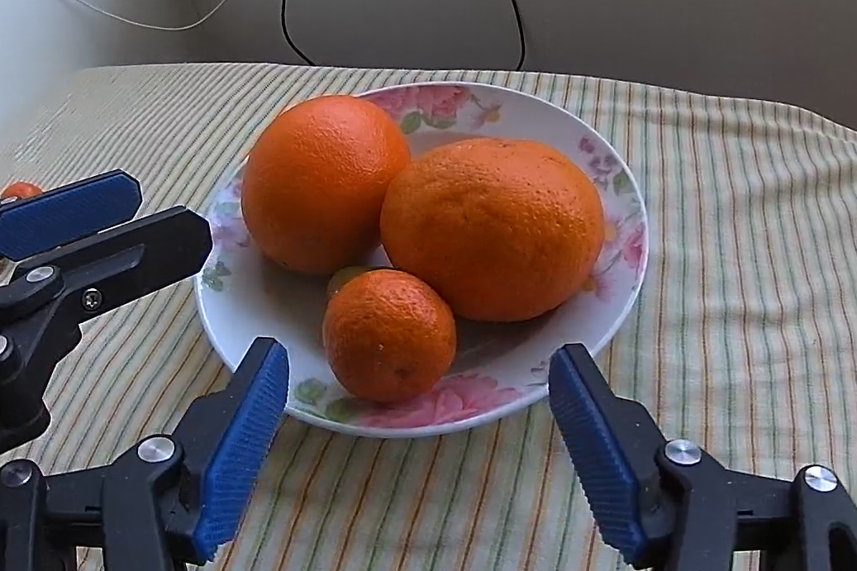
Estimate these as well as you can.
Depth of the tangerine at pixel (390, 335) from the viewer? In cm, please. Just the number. 13.1
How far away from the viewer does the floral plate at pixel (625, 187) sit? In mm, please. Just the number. 187
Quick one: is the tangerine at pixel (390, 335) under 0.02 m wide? no
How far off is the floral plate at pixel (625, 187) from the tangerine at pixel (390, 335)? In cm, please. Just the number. 11.4
